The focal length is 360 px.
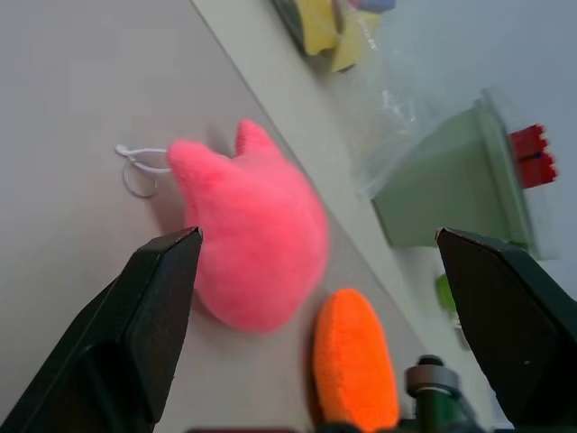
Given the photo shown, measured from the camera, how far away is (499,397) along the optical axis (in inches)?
2.86

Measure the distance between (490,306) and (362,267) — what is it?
283 millimetres

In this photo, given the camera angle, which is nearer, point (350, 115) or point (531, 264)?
point (531, 264)

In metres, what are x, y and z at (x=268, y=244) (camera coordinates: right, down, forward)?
(-0.008, 0.011, 0.149)

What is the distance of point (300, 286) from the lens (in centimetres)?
16.8

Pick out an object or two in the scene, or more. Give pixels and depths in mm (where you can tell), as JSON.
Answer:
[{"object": "pale green plastic bin", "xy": [452, 184]}, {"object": "soft pink plush toy", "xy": [257, 231], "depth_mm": 146}]

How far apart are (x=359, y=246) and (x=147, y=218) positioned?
0.248 metres

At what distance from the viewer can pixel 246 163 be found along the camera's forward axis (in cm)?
15.9

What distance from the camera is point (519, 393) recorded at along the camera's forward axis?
67mm

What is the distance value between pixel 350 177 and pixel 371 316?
0.596 ft

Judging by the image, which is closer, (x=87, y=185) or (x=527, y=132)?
(x=87, y=185)

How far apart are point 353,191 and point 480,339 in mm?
315

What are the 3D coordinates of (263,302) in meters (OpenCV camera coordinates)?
(-0.010, 0.037, 0.155)

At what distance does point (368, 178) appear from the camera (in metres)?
0.413

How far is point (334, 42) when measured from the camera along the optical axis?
0.345 m

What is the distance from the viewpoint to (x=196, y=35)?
22.7 cm

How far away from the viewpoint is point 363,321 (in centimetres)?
23.6

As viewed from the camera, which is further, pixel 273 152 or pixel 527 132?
pixel 527 132
